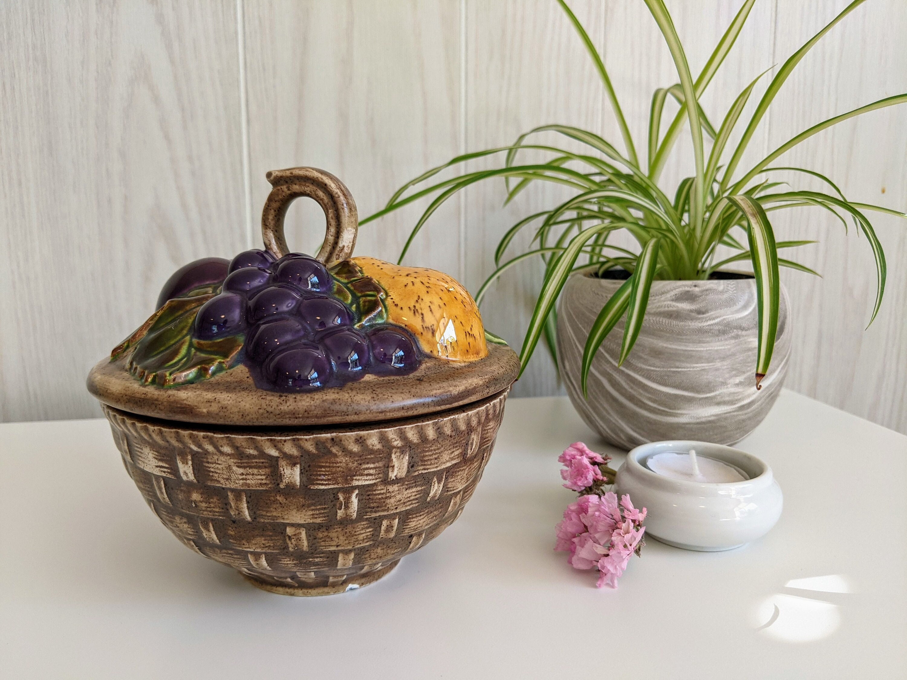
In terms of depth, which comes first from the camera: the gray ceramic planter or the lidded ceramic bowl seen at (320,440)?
The lidded ceramic bowl

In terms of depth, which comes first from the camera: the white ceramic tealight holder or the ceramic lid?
The ceramic lid

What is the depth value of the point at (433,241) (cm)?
60.1 centimetres

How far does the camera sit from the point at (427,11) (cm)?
56.2 centimetres

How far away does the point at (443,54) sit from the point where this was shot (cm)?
57.1 centimetres

